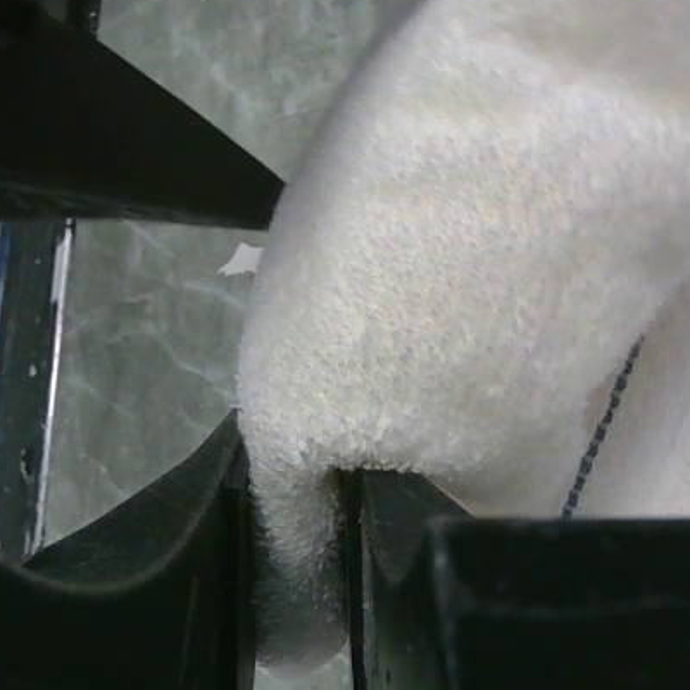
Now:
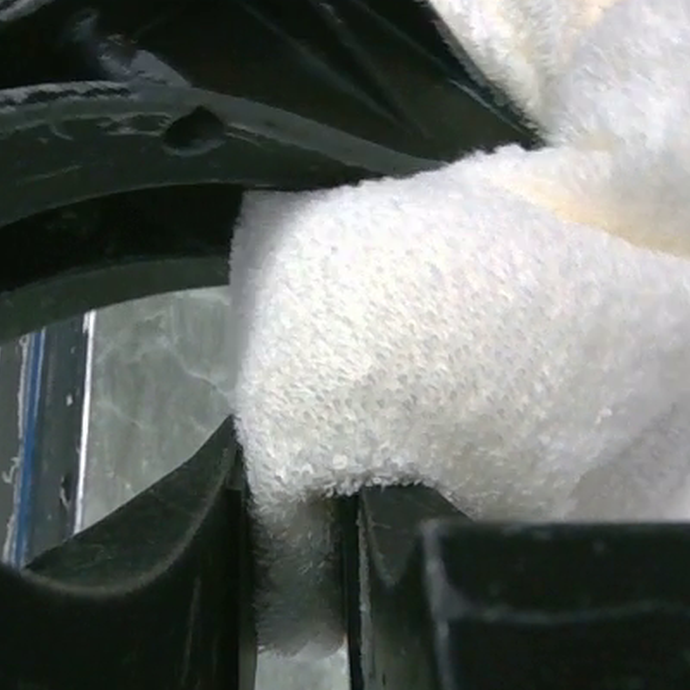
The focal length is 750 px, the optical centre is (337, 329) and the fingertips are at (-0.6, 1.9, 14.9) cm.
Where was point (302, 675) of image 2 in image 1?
[301, 678]
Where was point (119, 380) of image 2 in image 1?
[95, 359]
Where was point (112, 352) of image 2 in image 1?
[87, 329]
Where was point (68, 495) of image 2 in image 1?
[29, 470]
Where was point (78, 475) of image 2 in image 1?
[42, 451]
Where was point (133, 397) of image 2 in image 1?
[111, 380]
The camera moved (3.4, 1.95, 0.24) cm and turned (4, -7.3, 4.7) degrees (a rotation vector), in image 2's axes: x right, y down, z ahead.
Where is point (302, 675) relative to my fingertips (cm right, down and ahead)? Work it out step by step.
Match in image 1: (301, 678)
Lens distortion: small
Corrected for the turn = (301, 678) rotated by (-4, 7.3, -4.7) degrees = (429, 744)
Parallax in x = 429 - 302 = 127 px
Pixels from centre = 429 - 337 = 92 px
Depth = (focal length * move right - pixels from centre * move ahead) / parallax = (750 * 3.4 - 92 * 0.24) / 127 = (2550 - 22.08) / 127 = 2527.92 / 127 = 19.9 cm
Right of the camera = (x - centre x) * depth / focal length = (302 - 337) * 19.9 / 750 = -0.9 cm
Down from the camera = (y - centre y) * depth / focal length = (675 - 329) * 19.9 / 750 = 9.2 cm
From the fingertips = (right, down, depth) - fingertips = (-0.9, 9.2, 19.9) - (-0.6, 1.9, 14.9) = (-0.3, 7.3, 5.0) cm
Would the fingertips close on that exact spot? no
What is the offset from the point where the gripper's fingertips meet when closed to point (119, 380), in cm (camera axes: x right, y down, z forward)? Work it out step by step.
Match in image 1: (95, 359)
Lens distortion: small
Corrected for the turn = (95, 359) rotated by (-4, 7.3, -4.7) degrees = (201, 425)
Parallax in x = 201 - 119 = 82 px
Pixels from centre = 201 - 337 = -136 px
Depth = (focal length * move right - pixels from centre * move ahead) / parallax = (750 * 3.4 - (-136) * 0.24) / 82 = (2550 - (-32.64)) / 82 = 2582.64 / 82 = 31.5 cm
Right of the camera = (x - centre x) * depth / focal length = (119 - 337) * 31.5 / 750 = -9.2 cm
Down from the camera = (y - centre y) * depth / focal length = (380 - 329) * 31.5 / 750 = 2.1 cm
From the fingertips = (right, down, depth) - fingertips = (-9.2, 2.1, 31.5) - (-0.6, 1.9, 14.9) = (-8.6, 0.2, 16.6) cm
Would the fingertips close on that exact spot? no
